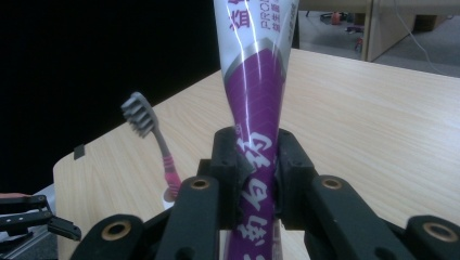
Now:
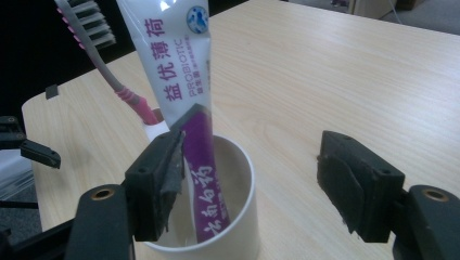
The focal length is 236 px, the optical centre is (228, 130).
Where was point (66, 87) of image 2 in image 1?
[91, 146]
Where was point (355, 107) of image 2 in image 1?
[366, 170]
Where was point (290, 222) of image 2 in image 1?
out of view
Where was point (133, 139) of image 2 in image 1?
[149, 204]
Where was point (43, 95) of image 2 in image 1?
[72, 156]
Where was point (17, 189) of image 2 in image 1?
hidden
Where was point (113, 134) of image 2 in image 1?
[130, 199]
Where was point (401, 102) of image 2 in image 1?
[416, 163]
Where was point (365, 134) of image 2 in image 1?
[377, 203]
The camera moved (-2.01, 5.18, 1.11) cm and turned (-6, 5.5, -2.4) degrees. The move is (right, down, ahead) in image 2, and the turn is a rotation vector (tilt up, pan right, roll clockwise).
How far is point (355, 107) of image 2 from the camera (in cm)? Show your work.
Match in image 1: (366, 170)
Lens distortion: small
Corrected for the turn = (366, 170) rotated by (6, -5.5, 2.4) degrees = (334, 149)
Shift in y = 149 - 107 = 42 px
Pixels from centre = 149 - 130 = 19 px
Depth = (focal length × move down - pixels from centre × move ahead) / shift = (236 × 5.18 - 19 × 1.11) / 42 = (1222.48 - 21.09) / 42 = 1201.39 / 42 = 28.6 cm
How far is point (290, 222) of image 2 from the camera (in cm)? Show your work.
Match in image 1: out of view, so can't triangulate
Depth ≈ 20.7 cm
